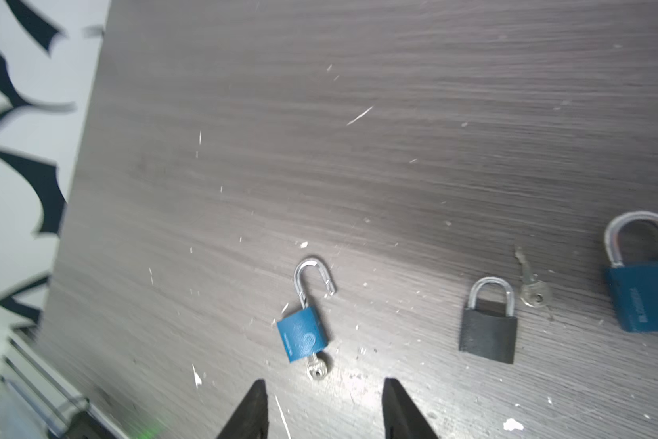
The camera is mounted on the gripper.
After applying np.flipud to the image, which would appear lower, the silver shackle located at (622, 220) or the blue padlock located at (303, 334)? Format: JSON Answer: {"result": "the silver shackle"}
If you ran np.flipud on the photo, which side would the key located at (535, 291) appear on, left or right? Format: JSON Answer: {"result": "right"}
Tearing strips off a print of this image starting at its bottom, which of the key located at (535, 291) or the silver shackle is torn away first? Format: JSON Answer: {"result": "the key"}
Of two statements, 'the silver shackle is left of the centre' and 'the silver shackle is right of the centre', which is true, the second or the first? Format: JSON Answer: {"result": "the second"}
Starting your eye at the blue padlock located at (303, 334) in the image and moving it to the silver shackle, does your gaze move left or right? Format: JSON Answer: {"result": "right"}
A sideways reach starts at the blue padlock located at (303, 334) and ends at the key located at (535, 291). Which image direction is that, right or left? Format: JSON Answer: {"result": "right"}
